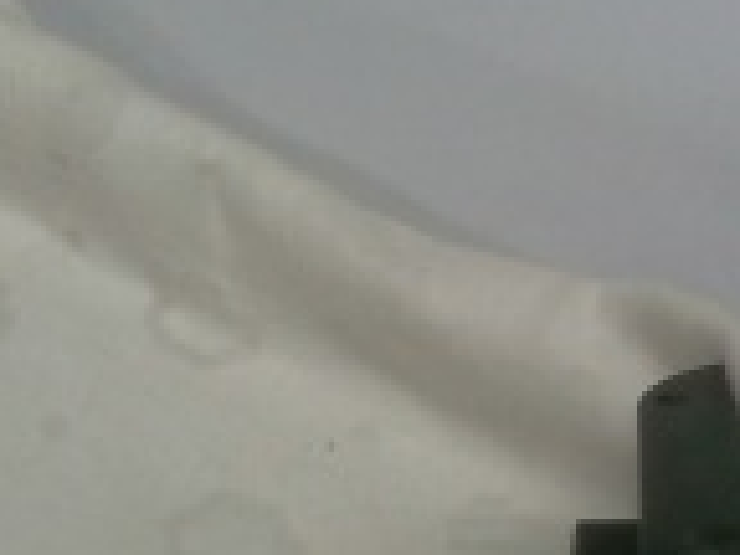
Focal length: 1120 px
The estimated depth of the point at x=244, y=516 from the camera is 151 mm.
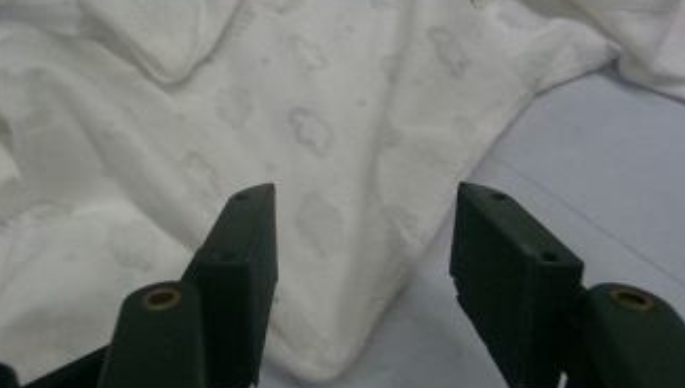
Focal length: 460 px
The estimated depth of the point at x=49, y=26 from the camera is 186 mm.
